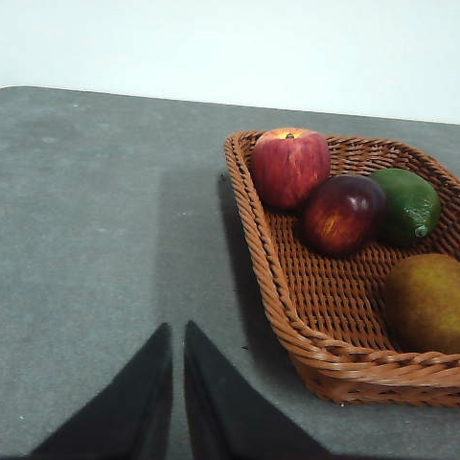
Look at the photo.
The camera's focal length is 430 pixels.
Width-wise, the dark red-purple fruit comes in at 2.7 in.
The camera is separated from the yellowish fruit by 9.8 in.
